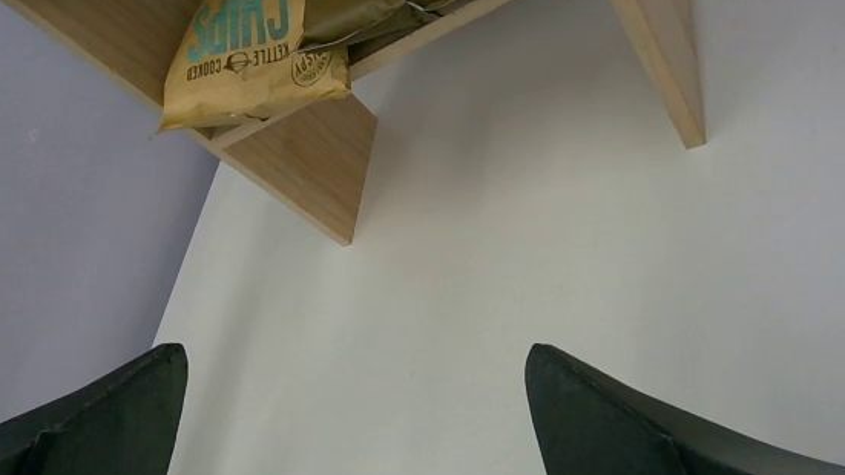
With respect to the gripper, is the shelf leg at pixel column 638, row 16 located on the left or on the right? In this image, the shelf leg at pixel column 638, row 16 sits on the gripper's right.
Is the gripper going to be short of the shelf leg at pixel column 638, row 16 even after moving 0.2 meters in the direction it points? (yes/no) Yes.
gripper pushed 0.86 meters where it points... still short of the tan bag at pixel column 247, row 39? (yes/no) No.
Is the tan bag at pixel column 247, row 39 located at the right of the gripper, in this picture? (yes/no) No.
